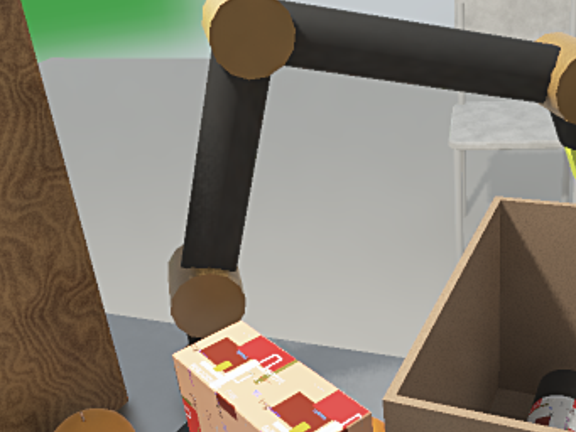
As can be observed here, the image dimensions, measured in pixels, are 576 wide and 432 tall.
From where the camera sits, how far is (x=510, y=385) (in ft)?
2.514

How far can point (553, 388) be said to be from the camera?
0.678m

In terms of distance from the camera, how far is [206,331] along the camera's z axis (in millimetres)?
773

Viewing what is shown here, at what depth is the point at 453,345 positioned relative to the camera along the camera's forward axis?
0.577 m

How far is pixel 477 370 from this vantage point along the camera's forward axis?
2.190ft

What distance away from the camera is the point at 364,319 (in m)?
2.380

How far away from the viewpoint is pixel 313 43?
2.227 ft

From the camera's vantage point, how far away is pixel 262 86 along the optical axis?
70.0cm
